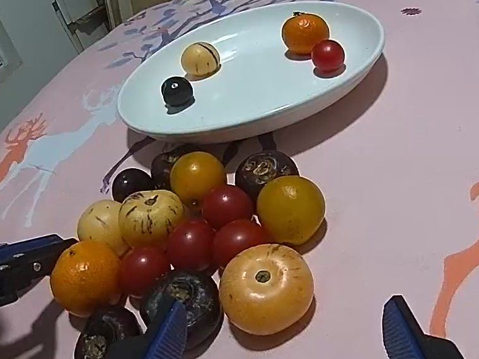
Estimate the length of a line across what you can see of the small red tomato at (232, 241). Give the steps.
True span ≈ 2.9 cm
Opposite edges: (212, 252), (260, 226)
Span in the image = √((260 - 212)² + (252 - 226)²) = 55 px
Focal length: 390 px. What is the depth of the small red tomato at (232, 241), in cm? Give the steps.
Depth = focal length × true span / span in the image = 390 × 2.9 / 55 = 20.6 cm
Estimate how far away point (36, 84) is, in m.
1.290
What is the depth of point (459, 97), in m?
0.276
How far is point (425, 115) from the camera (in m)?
0.270
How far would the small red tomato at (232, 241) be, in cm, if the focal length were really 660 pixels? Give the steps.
Depth = focal length × true span / span in the image = 660 × 2.9 / 55 = 34.8 cm
